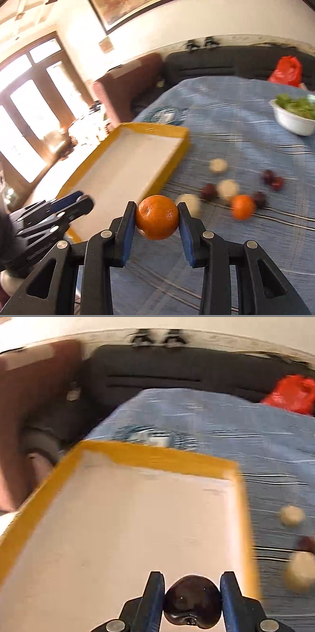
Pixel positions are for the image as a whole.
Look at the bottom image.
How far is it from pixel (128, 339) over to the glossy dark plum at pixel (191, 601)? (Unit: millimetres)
1857 millimetres
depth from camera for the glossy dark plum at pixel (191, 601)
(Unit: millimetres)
102 millimetres
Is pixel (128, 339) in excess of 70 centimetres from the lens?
Yes
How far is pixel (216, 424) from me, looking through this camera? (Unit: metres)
0.534 metres
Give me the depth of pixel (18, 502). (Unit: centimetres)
137.4 centimetres
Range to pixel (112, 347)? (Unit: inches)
61.3 inches
